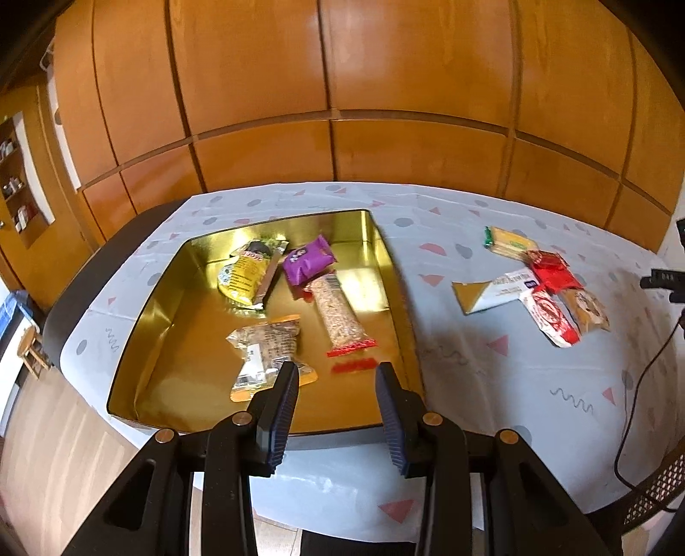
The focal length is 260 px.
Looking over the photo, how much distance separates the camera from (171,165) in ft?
1.89

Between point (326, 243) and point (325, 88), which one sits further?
point (325, 88)

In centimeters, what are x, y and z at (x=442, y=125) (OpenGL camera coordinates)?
(21.2, 34.9, -41.3)

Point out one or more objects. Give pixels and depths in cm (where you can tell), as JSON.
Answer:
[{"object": "clear nut bag", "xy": [266, 347]}, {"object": "gold tin", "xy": [383, 255], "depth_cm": 27.1}, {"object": "yellow pouch", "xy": [243, 278], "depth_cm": 28.6}, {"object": "long seed bar", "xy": [340, 316], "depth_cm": 24.1}, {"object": "purple packet", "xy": [308, 265], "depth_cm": 30.2}]

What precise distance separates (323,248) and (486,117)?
44.2cm

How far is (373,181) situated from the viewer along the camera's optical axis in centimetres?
54.1

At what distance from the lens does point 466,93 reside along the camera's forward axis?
1.134ft

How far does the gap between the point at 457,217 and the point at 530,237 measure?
14.4 centimetres

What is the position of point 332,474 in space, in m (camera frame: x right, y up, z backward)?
(-0.003, -0.131, -0.165)

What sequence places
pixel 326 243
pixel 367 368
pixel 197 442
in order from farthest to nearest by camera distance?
pixel 326 243
pixel 367 368
pixel 197 442

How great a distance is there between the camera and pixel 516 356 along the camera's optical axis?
214 mm

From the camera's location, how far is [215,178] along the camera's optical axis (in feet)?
1.98

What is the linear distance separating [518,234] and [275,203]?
1.481 ft

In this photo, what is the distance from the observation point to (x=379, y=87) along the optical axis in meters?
0.39

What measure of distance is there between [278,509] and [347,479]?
0.193 ft

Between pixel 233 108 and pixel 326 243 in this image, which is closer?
pixel 326 243

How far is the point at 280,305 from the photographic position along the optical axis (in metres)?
0.29

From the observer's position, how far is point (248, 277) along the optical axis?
0.950 ft
